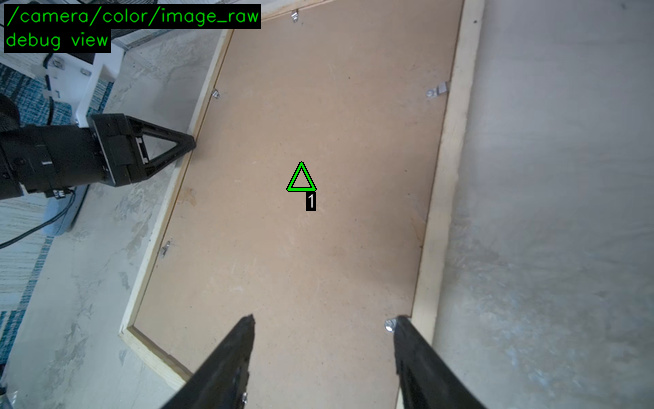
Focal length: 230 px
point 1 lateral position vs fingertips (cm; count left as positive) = 2.0
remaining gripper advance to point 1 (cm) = 16.5
